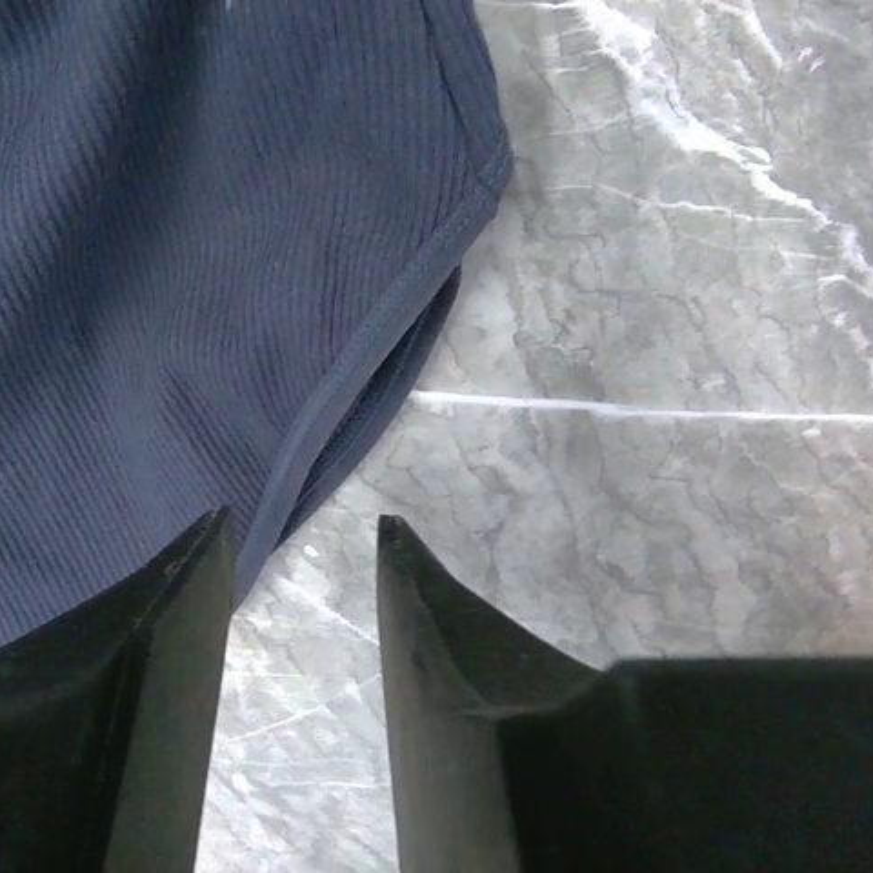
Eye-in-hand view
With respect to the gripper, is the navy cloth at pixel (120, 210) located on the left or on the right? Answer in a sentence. For the navy cloth, it's left.
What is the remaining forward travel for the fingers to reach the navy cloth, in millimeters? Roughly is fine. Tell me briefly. 50 mm more.
